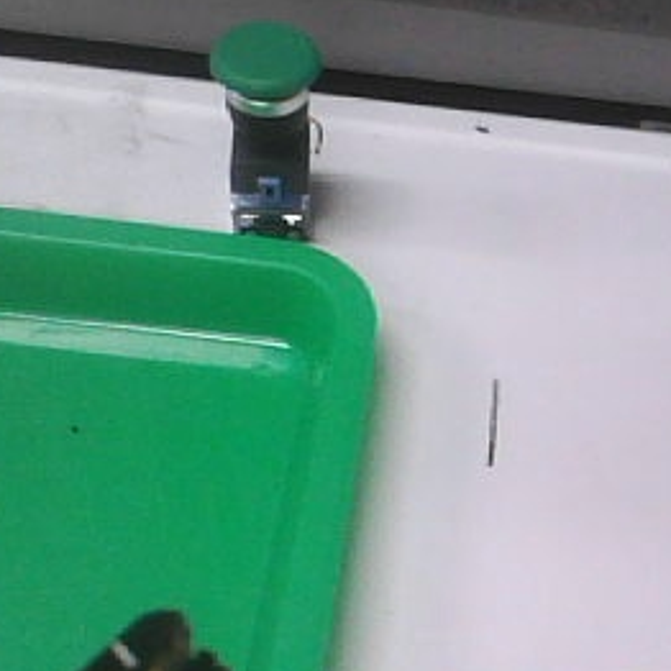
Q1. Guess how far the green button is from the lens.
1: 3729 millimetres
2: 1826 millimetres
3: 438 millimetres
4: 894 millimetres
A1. 3

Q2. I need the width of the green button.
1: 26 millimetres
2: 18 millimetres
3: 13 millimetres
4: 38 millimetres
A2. 4

